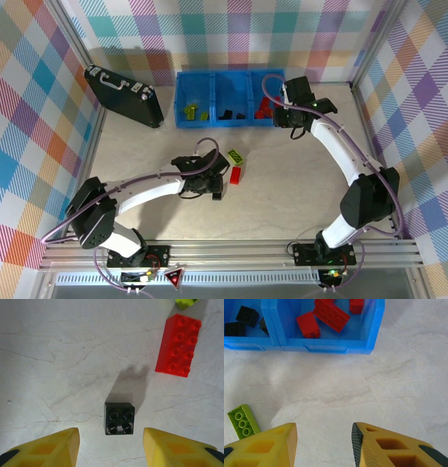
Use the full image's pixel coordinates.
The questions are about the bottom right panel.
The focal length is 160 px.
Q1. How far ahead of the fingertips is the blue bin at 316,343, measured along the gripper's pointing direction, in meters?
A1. 0.181 m.

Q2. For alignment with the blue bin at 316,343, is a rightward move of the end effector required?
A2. No.

